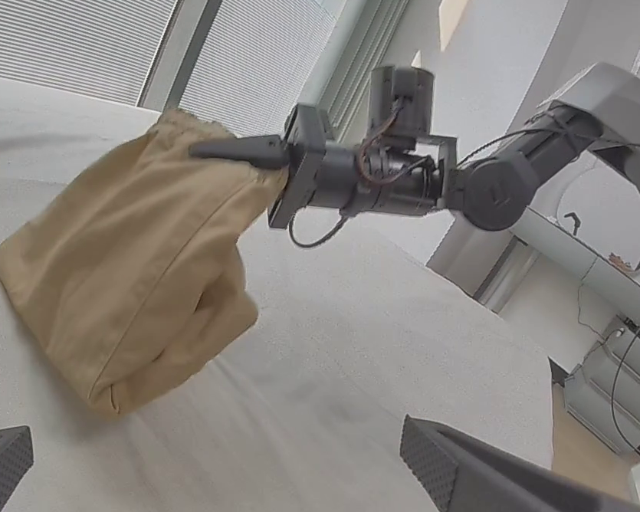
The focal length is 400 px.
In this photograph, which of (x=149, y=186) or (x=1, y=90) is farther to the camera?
(x=1, y=90)

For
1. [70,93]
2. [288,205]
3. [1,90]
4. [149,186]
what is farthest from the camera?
[70,93]

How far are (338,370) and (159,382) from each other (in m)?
0.282

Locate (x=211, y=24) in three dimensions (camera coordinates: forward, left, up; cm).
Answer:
(127.9, 36.2, 85.3)

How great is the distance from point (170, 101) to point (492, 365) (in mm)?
1314

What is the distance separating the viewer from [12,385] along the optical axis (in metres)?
0.221

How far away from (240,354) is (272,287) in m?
0.177

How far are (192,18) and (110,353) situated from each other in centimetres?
141.4

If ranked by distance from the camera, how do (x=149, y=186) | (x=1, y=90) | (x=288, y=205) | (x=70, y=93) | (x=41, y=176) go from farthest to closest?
(x=70, y=93) → (x=1, y=90) → (x=41, y=176) → (x=288, y=205) → (x=149, y=186)

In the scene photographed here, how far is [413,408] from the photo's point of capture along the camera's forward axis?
0.503 metres

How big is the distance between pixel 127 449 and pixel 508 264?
8.478ft

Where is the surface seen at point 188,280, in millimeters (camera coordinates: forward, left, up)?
(233, 79, -16)

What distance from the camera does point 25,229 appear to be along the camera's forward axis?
12.02 inches

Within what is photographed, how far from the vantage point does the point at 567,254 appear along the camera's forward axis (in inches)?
82.31

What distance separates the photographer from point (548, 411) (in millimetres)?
745

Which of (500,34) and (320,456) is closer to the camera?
(320,456)

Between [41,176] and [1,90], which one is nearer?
[41,176]

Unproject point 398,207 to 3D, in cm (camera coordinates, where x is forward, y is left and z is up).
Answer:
(37.0, -7.3, 4.4)

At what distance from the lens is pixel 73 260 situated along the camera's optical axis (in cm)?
25.7

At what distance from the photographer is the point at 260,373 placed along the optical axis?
15.84 inches

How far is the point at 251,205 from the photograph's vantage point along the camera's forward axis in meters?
0.259

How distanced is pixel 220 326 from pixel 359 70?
1995 millimetres

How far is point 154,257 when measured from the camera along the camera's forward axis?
0.768ft
